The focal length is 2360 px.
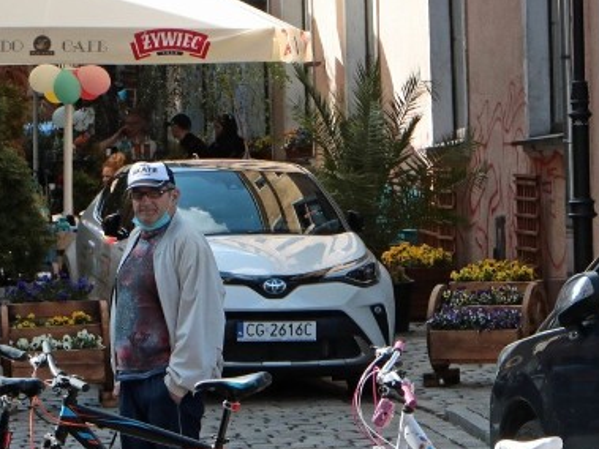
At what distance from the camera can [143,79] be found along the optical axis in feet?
104

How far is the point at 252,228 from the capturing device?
16980 millimetres

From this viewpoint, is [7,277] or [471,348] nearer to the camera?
[471,348]

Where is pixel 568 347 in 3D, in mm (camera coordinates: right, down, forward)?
(1128, 515, 10028)

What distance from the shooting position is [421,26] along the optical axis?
78.1ft

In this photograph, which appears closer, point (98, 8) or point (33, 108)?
point (98, 8)

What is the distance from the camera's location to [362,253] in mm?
16559

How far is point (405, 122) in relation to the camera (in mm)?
23730

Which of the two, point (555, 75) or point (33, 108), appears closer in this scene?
point (555, 75)

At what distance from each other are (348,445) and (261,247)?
2706 millimetres

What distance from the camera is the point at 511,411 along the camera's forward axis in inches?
417

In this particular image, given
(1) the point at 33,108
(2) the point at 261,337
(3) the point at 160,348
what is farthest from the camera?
(1) the point at 33,108

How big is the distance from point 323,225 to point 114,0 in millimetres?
2510

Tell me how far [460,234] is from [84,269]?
4.87 m

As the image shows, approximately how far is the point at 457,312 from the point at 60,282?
2.91 meters

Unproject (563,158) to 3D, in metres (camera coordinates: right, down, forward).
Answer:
(2.21, -0.55, 19.95)

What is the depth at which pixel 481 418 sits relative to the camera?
583 inches

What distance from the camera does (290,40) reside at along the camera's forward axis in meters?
18.2

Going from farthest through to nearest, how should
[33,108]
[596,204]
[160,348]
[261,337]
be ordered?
1. [33,108]
2. [596,204]
3. [261,337]
4. [160,348]

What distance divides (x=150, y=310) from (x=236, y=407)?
27.0 inches

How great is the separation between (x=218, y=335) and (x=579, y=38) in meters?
8.71

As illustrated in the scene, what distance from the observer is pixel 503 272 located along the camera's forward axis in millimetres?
17375

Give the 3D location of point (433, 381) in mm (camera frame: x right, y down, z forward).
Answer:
(946, 1110, 16767)
